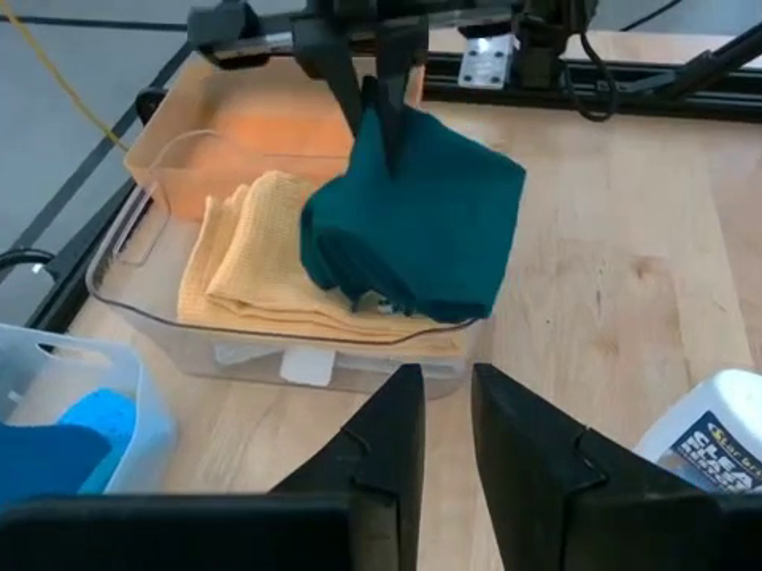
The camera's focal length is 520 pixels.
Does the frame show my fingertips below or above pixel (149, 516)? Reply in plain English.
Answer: The fingertips appear above pixel (149, 516) in the frame.
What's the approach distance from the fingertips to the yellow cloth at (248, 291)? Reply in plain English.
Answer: 20.5cm along the approach axis.
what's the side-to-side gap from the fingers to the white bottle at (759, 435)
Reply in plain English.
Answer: Estimate: 12.8cm right.
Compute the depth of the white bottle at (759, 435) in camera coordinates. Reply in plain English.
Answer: About 19.2cm.
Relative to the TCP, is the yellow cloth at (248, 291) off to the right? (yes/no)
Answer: No
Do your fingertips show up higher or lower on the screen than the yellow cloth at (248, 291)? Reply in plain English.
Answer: The fingertips are lower in the photo.
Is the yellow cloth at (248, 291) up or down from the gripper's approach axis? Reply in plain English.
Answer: It's down in the gripper's frame.
